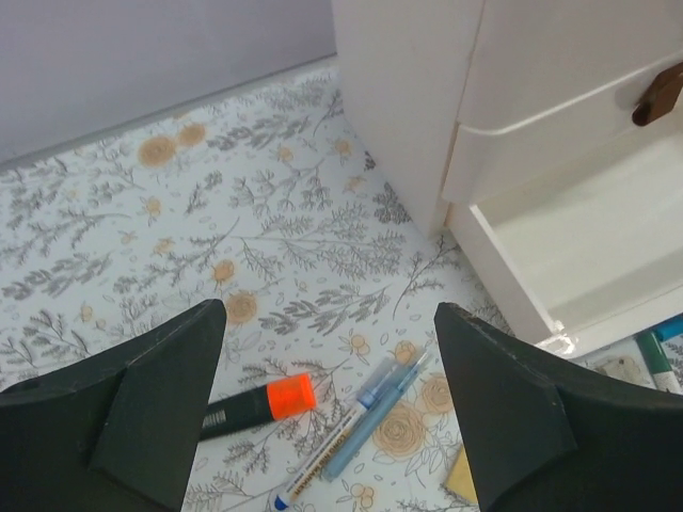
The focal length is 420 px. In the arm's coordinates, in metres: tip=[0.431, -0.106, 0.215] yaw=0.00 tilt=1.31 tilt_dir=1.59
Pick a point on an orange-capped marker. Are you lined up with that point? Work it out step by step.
Orange-capped marker: pixel (288, 397)
Where the gripper would land if lowered vertically: (352, 387)
Gap right in the image ≈ -0.047 m
Gap up in the image ≈ -0.009 m
Image right, in the arm's axes = (cos(yaw), sin(yaw)) = (cos(0.00), sin(0.00)) = (1.000, 0.000)
Image up, in the arm's axes = (-sin(yaw), cos(yaw)) = (0.000, 1.000)
Move = gap right × image right + gap up × image up = -0.047 × (1.000, 0.000) + (-0.009) × (0.000, 1.000) = (-0.047, -0.009) m
New position = tip + move = (0.431, -0.106) + (-0.047, -0.009) = (0.384, -0.115) m
Distance to move = √((-0.047)² + (-0.009)²) = 0.048 m
Lined up (within 0.02 m)? 0.048 ≥ 0.02, so no
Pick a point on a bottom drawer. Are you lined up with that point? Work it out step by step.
Bottom drawer: pixel (574, 251)
Where the gripper would land if lowered vertically: (352, 387)
Gap right in the image ≈ 0.188 m
Gap up in the image ≈ 0.107 m
Image right, in the arm's axes = (cos(yaw), sin(yaw)) = (cos(0.00), sin(0.00)) = (1.000, 0.000)
Image up, in the arm's axes = (-sin(yaw), cos(yaw)) = (0.000, 1.000)
Move = gap right × image right + gap up × image up = 0.188 × (1.000, 0.000) + 0.107 × (0.000, 1.000) = (0.188, 0.107) m
New position = tip + move = (0.431, -0.106) + (0.188, 0.107) = (0.619, 0.001) m
Distance to move = √(0.188² + 0.107²) = 0.216 m
Lined up (within 0.02 m)? 0.216 ≥ 0.02, so no
